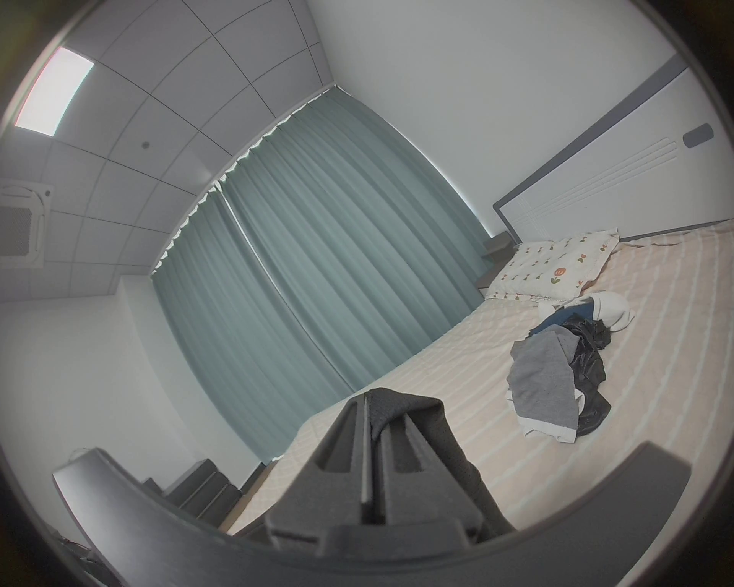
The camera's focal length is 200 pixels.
Input: Give the depth of the spot at pixel (470, 405) relative to the camera. Report lengths in metres.
Output: 0.52 meters
Input: Between the spot at pixel (528, 270) and the spot at pixel (432, 285), which is at greater depth?
Output: The spot at pixel (432, 285)
Input: Range to the spot at pixel (206, 286) (metres)?
Output: 1.74 meters
